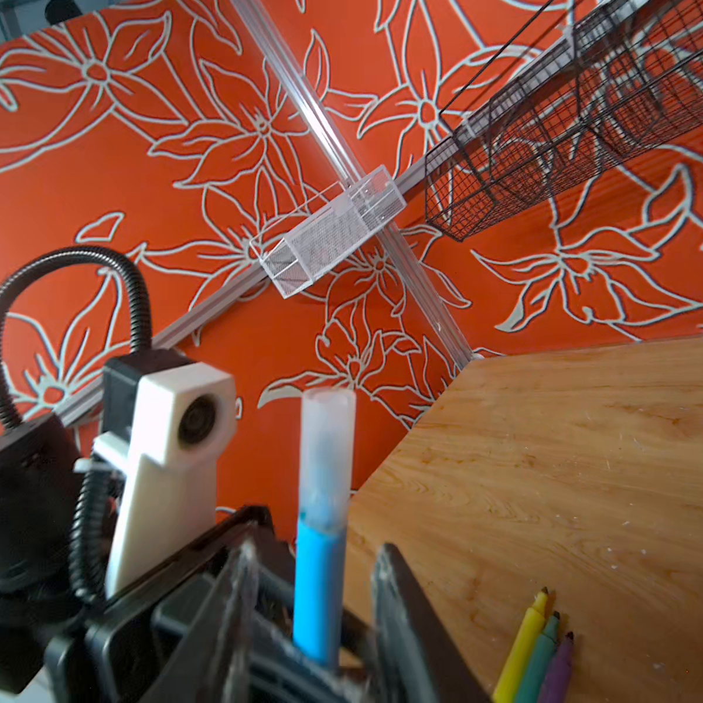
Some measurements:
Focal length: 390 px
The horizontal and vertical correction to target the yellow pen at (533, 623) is 198 millimeters to the right and 282 millimeters down.
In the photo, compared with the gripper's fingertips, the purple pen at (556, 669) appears lower.
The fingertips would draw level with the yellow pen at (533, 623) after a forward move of 143 millimeters.
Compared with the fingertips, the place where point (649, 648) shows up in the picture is lower.
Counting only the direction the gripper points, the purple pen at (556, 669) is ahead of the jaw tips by 105 millimeters.
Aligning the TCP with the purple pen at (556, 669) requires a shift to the right.
